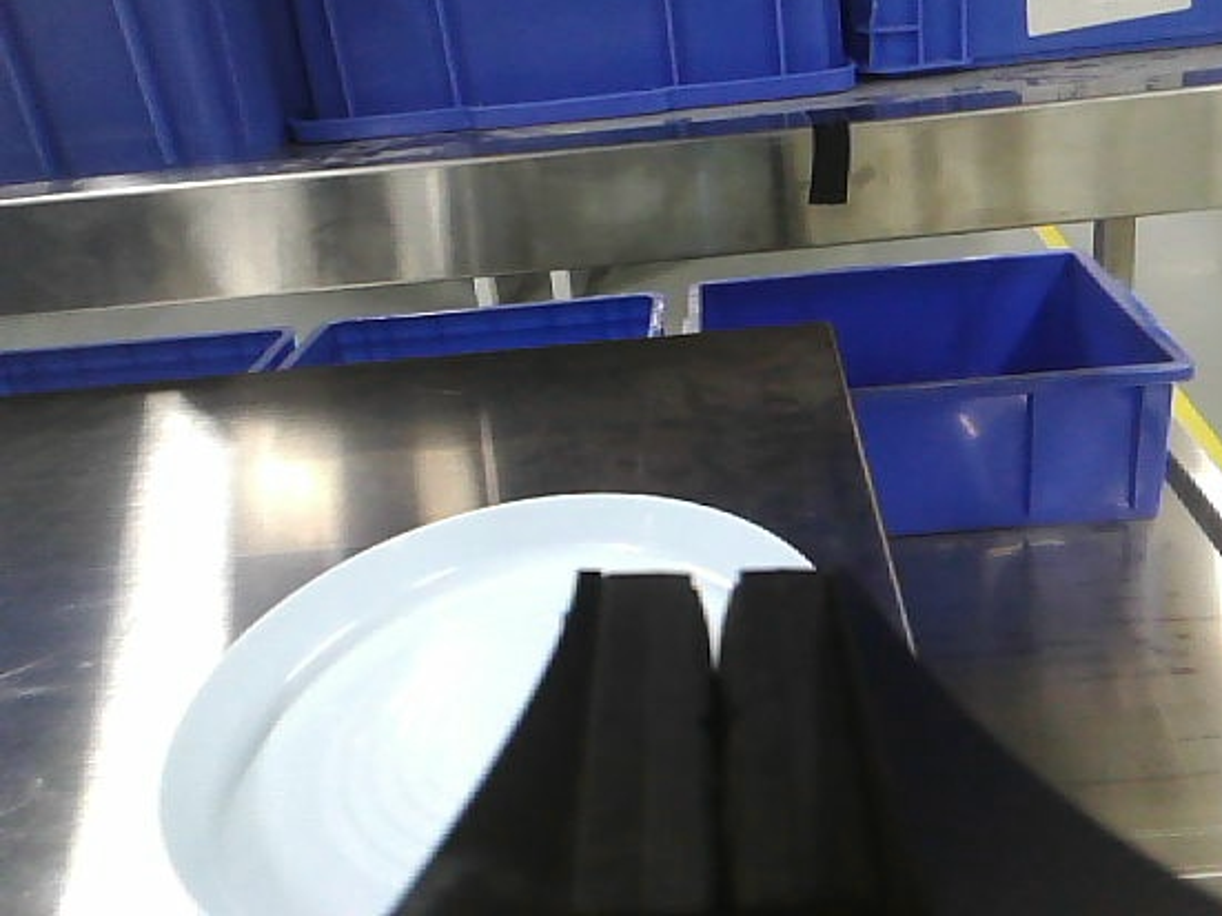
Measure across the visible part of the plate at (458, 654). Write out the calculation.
Physical size: about 17.9 cm
Edge pixels: (182, 879), (654, 496)
Size in pixels = sqrt((654 - 182)^2 + (879 - 496)^2) = 608 px
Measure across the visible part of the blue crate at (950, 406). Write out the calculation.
Physical size: about 27.3 cm
Edge pixels: (939, 261), (960, 529)
Size in pixels = sqrt((960 - 939)^2 + (529 - 261)^2) = 269 px
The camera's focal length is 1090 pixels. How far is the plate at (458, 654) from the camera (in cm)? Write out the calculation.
Distance from the camera = focal length * physical size / size in pixels = 1090 * 17.9 / 608 = 32.1 cm
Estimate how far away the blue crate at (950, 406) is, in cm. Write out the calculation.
Distance from the camera = focal length * physical size / size in pixels = 1090 * 27.3 / 269 = 110.6 cm
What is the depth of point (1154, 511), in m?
1.09
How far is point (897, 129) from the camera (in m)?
0.52
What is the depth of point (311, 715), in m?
0.33
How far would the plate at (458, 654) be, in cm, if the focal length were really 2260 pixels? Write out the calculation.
Distance from the camera = focal length * physical size / size in pixels = 2260 * 17.9 / 608 = 66.5 cm
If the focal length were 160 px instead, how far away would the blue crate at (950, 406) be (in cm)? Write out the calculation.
Distance from the camera = focal length * physical size / size in pixels = 160 * 27.3 / 269 = 16.2 cm
